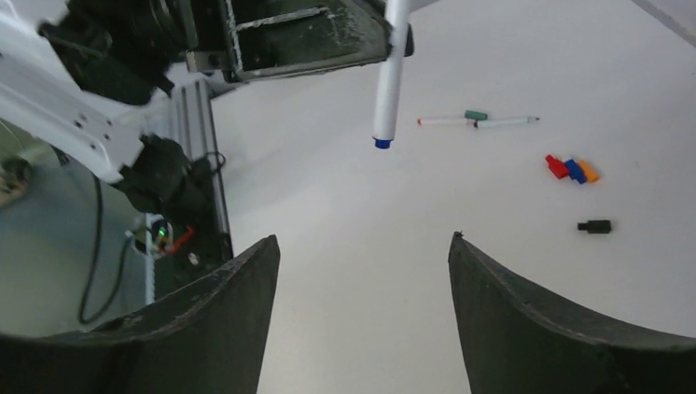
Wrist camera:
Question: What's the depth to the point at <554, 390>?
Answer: 6.5 centimetres.

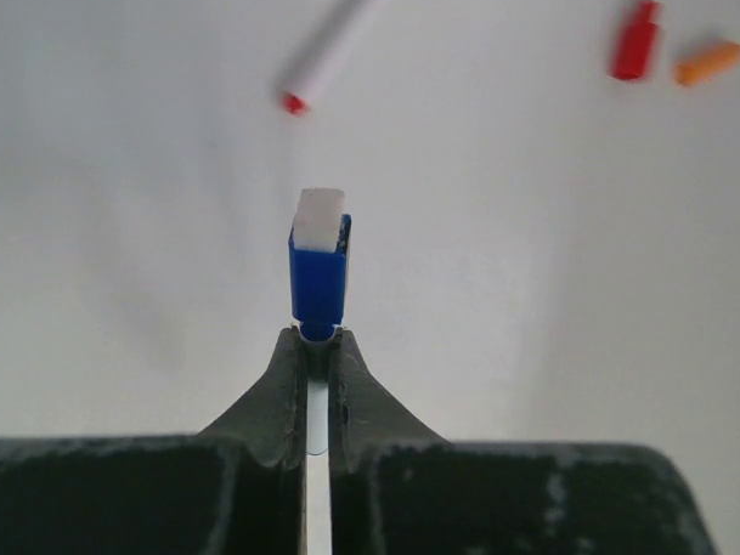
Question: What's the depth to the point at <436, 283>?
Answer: 24.4 centimetres.

